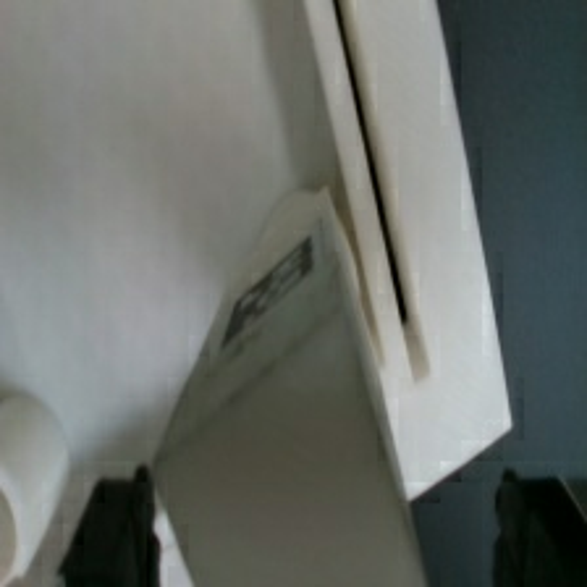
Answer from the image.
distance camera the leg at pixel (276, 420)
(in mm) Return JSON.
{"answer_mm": 56}

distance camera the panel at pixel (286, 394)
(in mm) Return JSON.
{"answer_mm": 56}

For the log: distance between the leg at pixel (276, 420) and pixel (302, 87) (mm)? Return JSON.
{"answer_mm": 94}

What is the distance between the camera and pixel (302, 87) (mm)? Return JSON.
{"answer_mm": 137}

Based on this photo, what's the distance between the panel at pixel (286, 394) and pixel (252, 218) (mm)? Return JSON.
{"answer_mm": 92}

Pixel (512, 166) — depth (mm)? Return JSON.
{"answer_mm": 142}

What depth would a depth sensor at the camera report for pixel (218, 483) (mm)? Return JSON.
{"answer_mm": 58}

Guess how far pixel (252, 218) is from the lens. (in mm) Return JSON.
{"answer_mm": 144}

